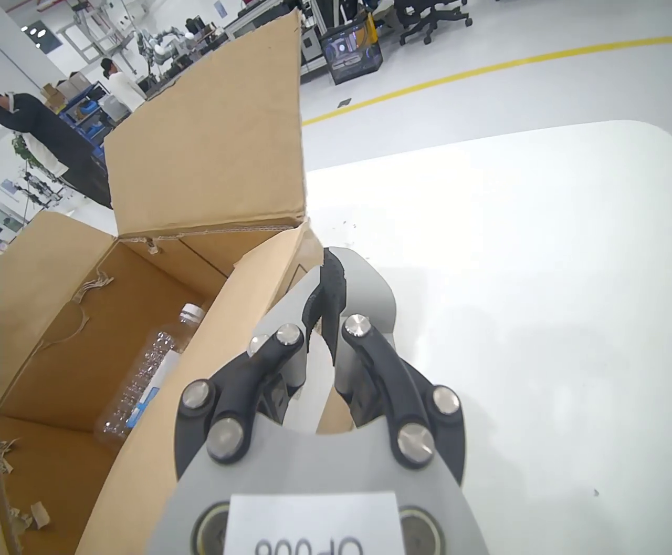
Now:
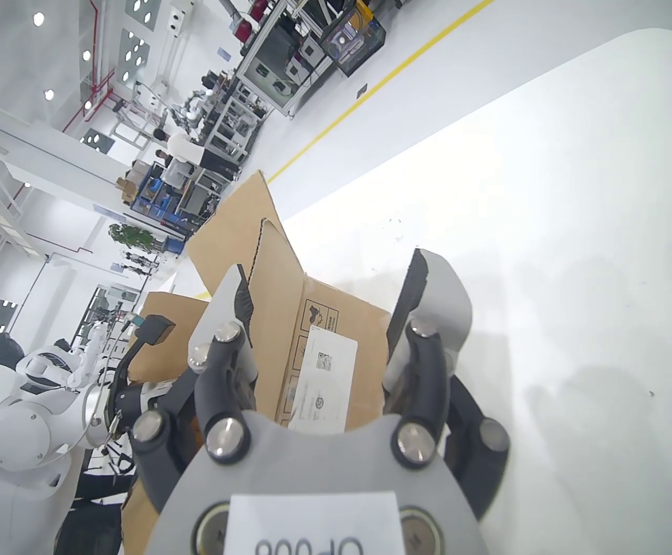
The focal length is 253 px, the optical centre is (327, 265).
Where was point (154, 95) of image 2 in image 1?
[127, 15]
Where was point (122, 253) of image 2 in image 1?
[20, 170]
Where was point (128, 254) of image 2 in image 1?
[27, 175]
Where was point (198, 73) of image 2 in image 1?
[185, 13]
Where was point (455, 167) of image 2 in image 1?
[423, 190]
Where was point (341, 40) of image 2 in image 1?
[341, 47]
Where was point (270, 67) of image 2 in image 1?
hidden
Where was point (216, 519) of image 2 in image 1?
on the gripper
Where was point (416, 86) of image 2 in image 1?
[395, 119]
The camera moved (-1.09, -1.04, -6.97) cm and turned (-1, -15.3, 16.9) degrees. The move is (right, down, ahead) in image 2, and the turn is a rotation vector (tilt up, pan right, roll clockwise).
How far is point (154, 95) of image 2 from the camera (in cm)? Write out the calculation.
Match in image 1: (127, 15)
Lens distortion: too large to triangulate
Depth ≈ 528.1 cm
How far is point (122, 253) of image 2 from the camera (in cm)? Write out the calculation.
Match in image 1: (20, 170)
Lens distortion: too large to triangulate
Depth ≈ 568.7 cm
